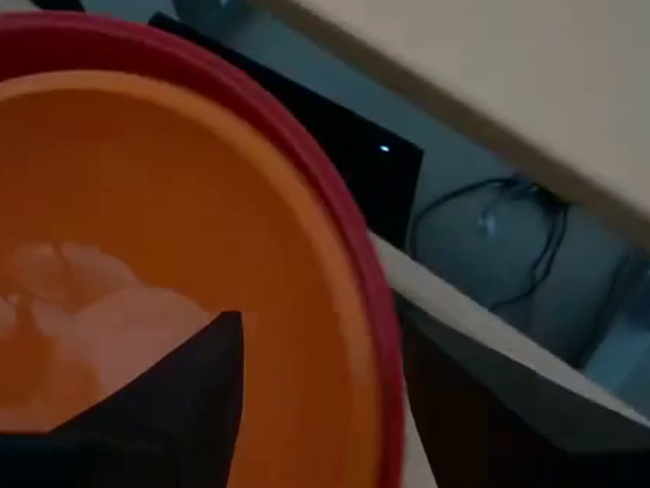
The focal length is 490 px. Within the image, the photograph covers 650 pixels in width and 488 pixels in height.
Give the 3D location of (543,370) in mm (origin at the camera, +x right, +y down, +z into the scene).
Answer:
(96, 57, 228)

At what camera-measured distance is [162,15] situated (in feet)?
0.960

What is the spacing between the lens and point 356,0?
257mm

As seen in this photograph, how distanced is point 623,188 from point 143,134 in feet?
0.668

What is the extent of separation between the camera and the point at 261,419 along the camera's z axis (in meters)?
0.162

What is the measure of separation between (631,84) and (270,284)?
196 mm

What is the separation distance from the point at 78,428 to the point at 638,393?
3.943ft

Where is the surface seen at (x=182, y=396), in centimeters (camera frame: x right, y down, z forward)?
(-1.9, 2.1, 6.5)

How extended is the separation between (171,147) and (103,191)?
0.129 feet

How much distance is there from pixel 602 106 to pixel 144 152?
205 mm

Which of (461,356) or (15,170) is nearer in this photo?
(461,356)

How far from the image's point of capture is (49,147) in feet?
0.586

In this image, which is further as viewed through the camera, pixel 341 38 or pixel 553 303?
pixel 553 303

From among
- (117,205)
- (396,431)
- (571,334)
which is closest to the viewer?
(396,431)

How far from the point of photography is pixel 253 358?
16.9 centimetres

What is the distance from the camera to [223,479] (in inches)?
3.31

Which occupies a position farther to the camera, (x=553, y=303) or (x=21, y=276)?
(x=553, y=303)

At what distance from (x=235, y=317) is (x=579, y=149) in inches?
7.69

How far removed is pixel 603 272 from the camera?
111.4 cm

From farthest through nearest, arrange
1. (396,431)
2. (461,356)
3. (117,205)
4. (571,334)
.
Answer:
(571,334) > (117,205) > (396,431) > (461,356)

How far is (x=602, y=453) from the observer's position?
0.053 metres

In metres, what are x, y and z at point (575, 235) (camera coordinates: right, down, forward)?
(0.545, -0.018, 1.137)

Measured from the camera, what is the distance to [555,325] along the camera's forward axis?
108.9cm
